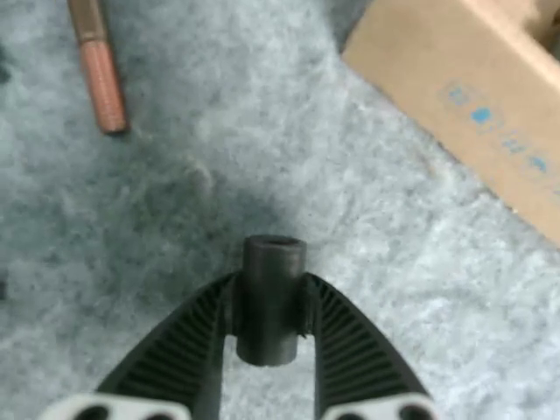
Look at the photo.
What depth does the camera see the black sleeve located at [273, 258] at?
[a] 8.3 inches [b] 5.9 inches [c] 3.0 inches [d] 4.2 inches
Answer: d
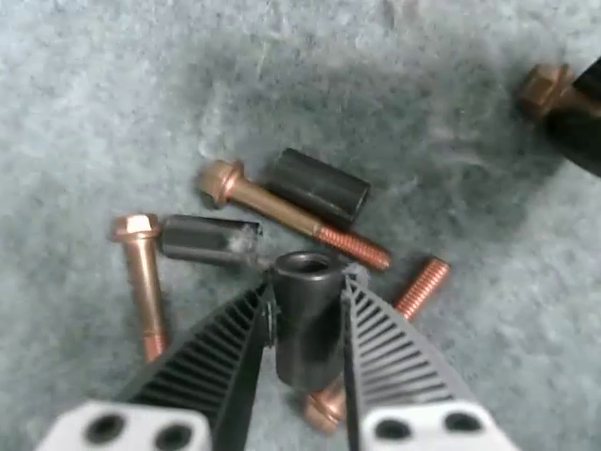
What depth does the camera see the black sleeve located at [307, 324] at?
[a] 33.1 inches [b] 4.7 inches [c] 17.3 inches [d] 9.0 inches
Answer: b
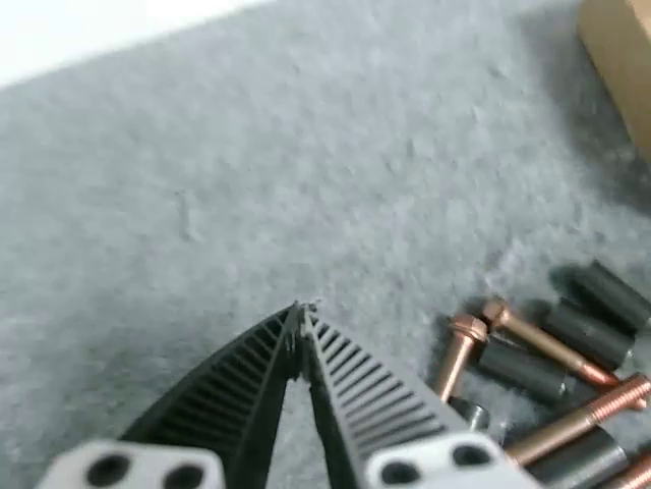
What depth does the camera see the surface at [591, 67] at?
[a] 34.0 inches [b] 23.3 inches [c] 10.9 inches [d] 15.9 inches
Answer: c
